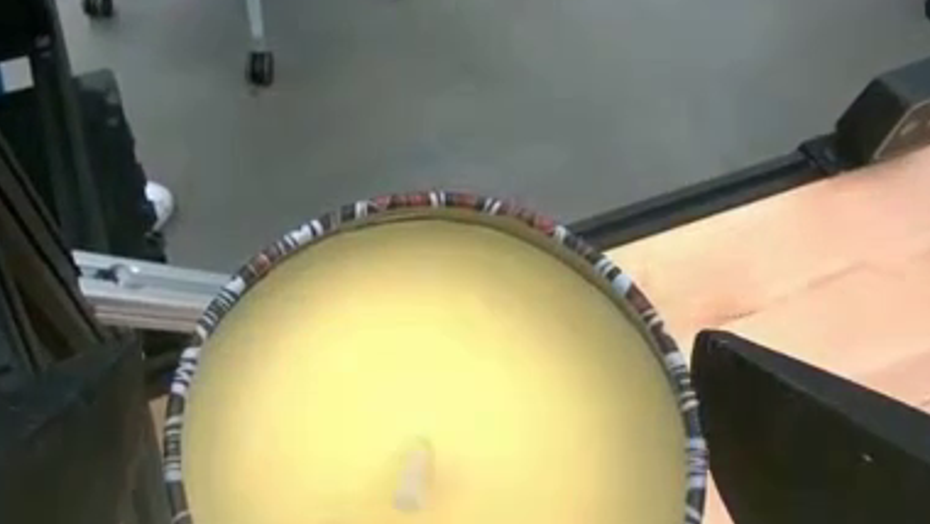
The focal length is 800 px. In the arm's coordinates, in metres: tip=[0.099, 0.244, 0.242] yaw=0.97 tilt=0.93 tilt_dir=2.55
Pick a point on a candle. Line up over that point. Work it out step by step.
Candle: pixel (417, 427)
Going straight down, the gripper lands at: (426, 365)
Offset right in the picture ≈ -0.003 m
Offset up in the picture ≈ -0.012 m
Picture right, in the arm's axes = (cos(yaw), sin(yaw)) = (cos(0.97), sin(0.97)) = (0.565, 0.825)
Picture up, in the arm's axes = (-sin(yaw), cos(yaw)) = (-0.825, 0.565)
Move = offset right · picture right + offset up · picture up = -0.003 · (0.565, 0.825) + (-0.012) · (-0.825, 0.565) = (0.008, -0.009) m
Goal = tip + move = (0.099, 0.244) + (0.008, -0.009) = (0.107, 0.235) m
Distance to move = √(0.008² + (-0.009)²) = 0.012 m
Lined up to begin with (within 0.02 m)? 0.012 < 0.02, so yes
